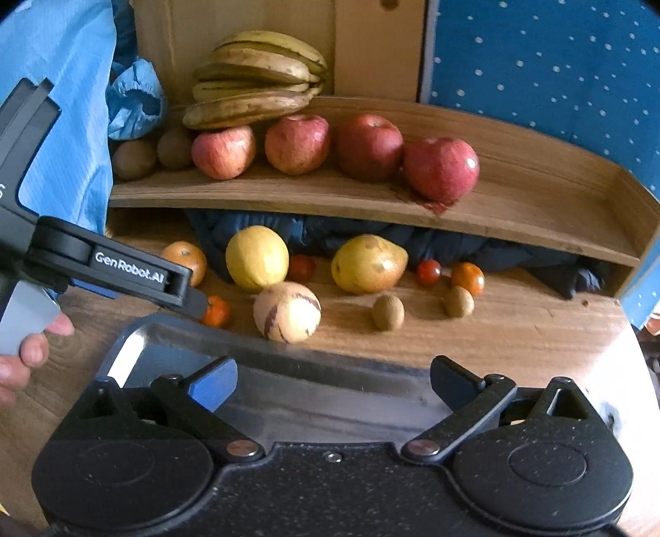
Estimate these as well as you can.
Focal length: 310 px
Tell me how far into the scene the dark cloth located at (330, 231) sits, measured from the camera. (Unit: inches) ~11.4 inches
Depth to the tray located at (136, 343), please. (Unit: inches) ~8.8 inches
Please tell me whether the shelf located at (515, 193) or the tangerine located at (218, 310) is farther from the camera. The shelf
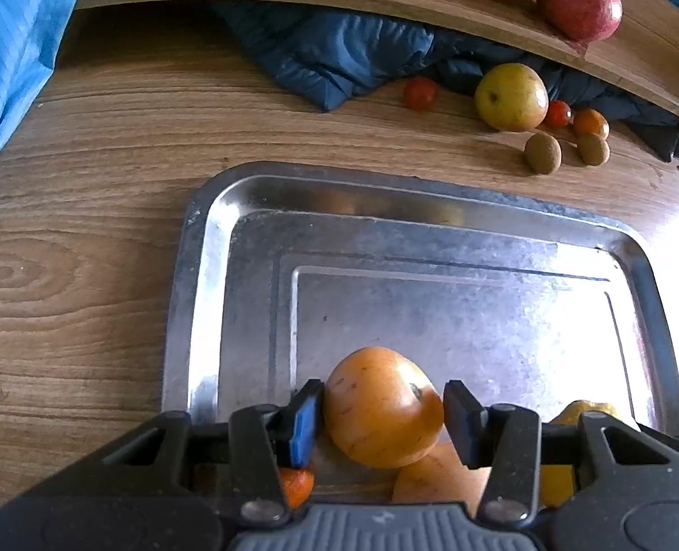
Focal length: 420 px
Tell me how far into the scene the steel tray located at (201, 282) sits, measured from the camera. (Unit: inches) ~6.7 inches
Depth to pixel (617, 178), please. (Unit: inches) ~11.4 inches
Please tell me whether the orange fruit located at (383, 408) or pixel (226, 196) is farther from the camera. Pixel (226, 196)
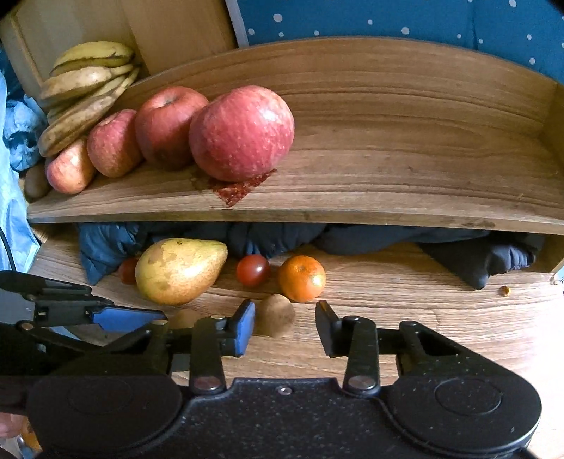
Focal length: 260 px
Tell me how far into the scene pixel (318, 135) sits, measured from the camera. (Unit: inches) ~7.3 inches
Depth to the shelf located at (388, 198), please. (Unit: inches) ~5.6 inches
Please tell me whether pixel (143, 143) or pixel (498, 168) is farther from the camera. Pixel (143, 143)
